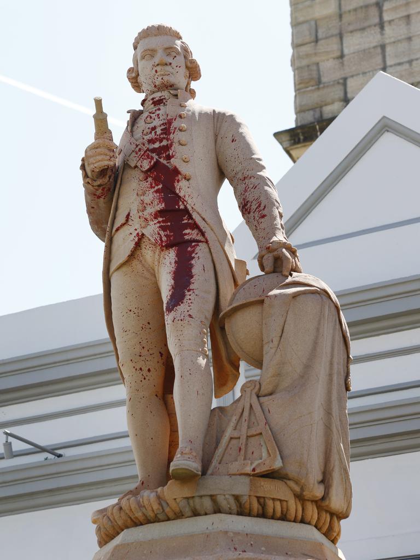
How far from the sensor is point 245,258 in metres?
12.7

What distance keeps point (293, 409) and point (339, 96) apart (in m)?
15.8

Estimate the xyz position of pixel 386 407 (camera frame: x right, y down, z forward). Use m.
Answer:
(1.15, 0.83, 11.15)

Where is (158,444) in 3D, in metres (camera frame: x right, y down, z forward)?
(-0.18, 0.59, 6.12)

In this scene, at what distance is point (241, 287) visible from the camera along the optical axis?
242 inches

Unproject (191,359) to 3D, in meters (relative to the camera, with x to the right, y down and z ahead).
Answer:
(-0.07, 0.27, 5.95)

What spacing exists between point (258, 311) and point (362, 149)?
720cm

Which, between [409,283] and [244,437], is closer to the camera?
[244,437]

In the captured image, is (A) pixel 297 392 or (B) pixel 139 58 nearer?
(A) pixel 297 392

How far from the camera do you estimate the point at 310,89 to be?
70.6 feet

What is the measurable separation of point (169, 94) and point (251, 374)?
16.5 feet

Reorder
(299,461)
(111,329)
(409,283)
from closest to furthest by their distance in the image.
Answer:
(299,461)
(111,329)
(409,283)

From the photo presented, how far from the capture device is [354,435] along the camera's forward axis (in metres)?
11.1

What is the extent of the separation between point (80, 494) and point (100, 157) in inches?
229

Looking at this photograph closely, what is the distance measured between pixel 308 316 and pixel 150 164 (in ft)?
3.46

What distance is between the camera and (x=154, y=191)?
256 inches

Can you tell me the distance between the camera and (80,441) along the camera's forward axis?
12.4 metres

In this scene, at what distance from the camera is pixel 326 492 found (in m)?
5.67

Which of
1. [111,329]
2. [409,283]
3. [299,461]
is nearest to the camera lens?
[299,461]

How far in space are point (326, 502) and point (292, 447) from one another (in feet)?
0.72

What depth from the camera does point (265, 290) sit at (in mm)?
6020

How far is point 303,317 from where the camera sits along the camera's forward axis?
19.3ft
